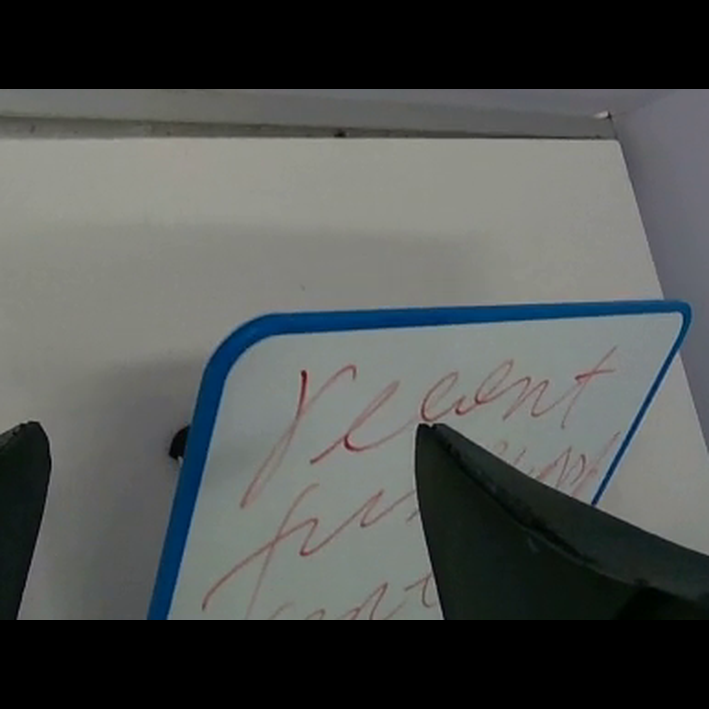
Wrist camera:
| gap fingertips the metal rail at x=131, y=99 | 295 millimeters |
